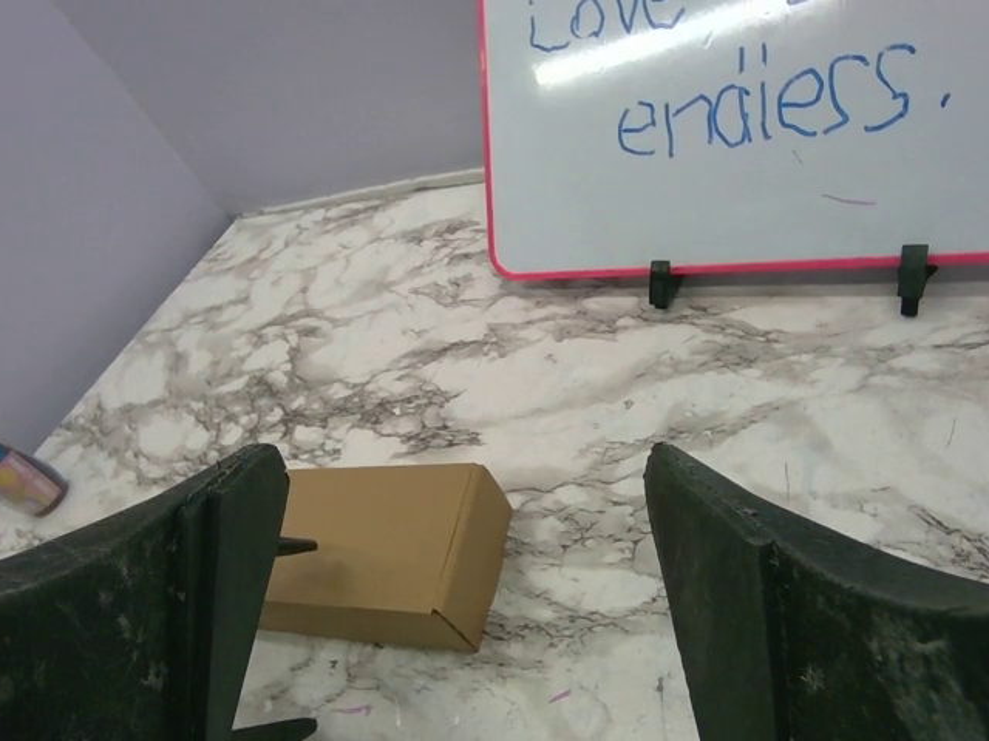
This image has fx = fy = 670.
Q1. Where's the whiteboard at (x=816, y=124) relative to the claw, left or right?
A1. right

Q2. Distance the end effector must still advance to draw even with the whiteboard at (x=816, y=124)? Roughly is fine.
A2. 0.30 meters

